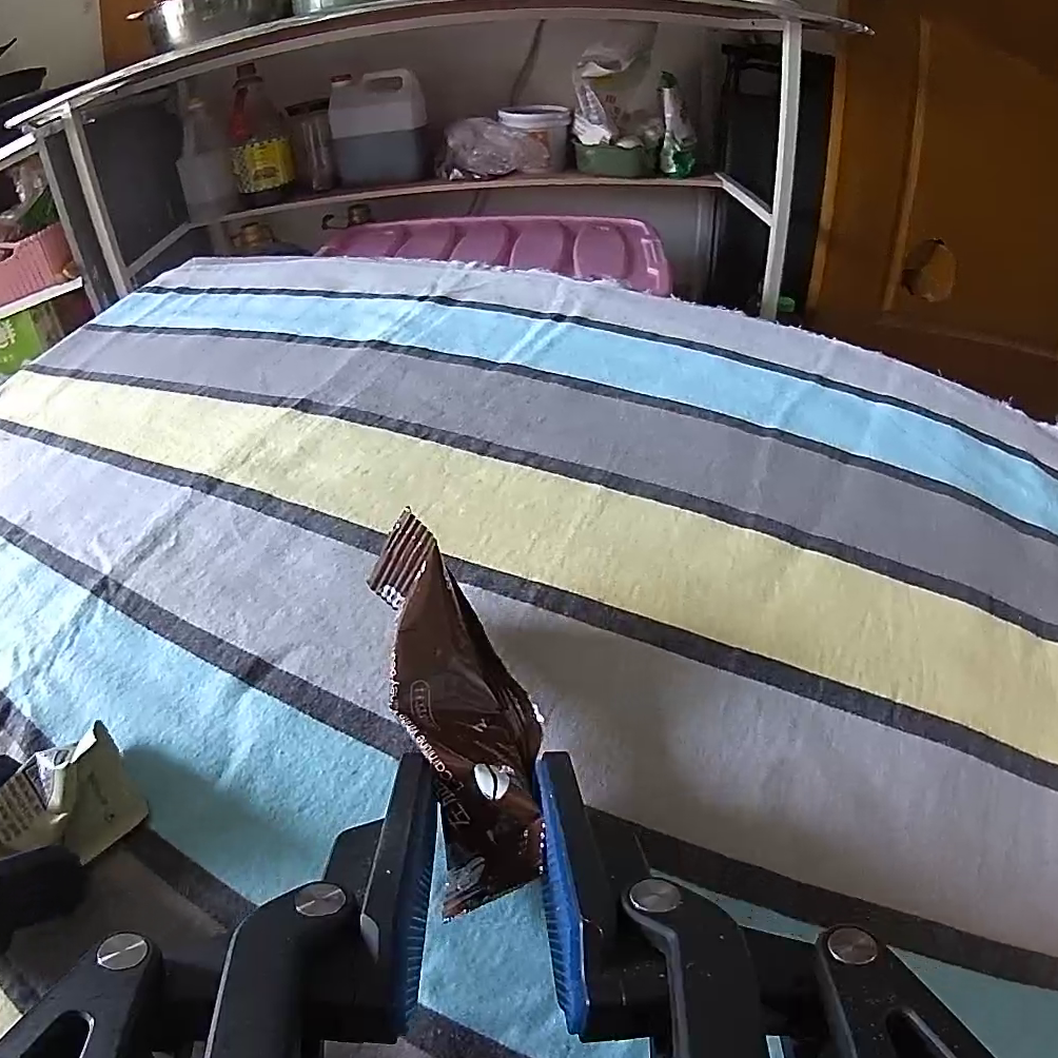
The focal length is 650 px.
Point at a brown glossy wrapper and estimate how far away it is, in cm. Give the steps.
Location: (456, 686)
Edge pixels: (398, 721), (524, 689)
Span in pixels = √((524 − 398)² + (721 − 689)²) = 130 px
True span ≈ 2.7 cm
Distance = focal length × true span ÷ span in pixels = 650 × 2.7 ÷ 130 = 13.5 cm
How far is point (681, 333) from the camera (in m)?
0.252
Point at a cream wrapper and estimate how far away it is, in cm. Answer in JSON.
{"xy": [61, 802], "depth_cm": 12.2}
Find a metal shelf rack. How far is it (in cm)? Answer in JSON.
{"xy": [781, 169], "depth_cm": 66.0}
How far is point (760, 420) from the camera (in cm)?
21.0
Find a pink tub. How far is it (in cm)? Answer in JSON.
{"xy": [504, 249], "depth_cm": 83.4}
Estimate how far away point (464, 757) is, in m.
0.119
